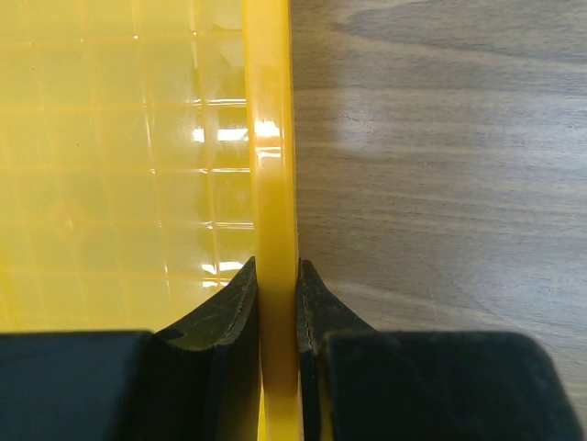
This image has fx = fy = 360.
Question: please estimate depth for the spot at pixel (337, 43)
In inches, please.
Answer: 5.5 inches

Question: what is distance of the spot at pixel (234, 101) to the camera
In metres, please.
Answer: 0.152 metres

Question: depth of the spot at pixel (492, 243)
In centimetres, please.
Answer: 14.8 centimetres

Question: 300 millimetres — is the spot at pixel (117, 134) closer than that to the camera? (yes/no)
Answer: yes

